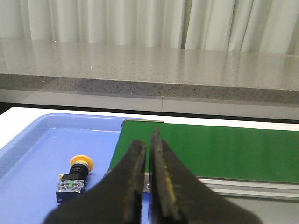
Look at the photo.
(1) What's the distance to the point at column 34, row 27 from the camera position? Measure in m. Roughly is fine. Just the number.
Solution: 1.11
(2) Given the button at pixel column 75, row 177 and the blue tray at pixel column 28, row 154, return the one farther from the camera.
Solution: blue tray
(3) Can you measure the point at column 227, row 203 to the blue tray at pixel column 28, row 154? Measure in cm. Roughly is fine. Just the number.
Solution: 45
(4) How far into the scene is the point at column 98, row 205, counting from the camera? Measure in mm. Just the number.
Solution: 61
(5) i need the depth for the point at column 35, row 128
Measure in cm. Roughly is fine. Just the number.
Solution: 48
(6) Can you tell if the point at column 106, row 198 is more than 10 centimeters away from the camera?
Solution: No.
